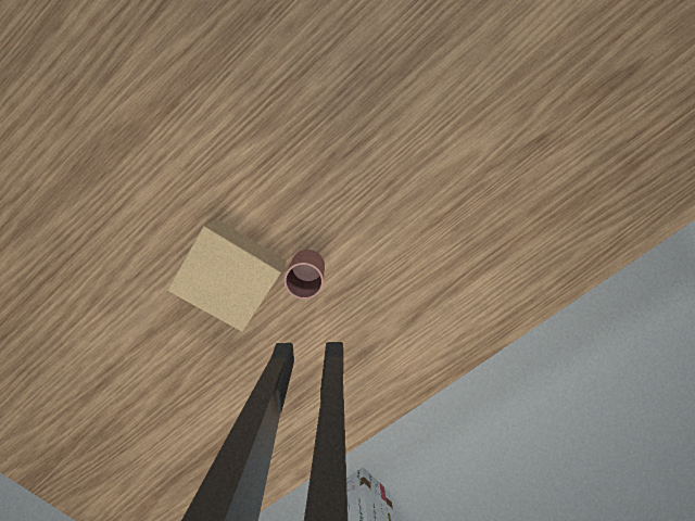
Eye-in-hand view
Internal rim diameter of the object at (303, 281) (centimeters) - 3.1cm
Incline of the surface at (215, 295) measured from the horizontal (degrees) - 0°
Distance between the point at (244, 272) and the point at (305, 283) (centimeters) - 6.0cm
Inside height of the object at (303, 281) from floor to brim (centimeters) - 4.1cm
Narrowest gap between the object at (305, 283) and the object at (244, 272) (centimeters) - 0.4cm
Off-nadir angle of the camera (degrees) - 18°
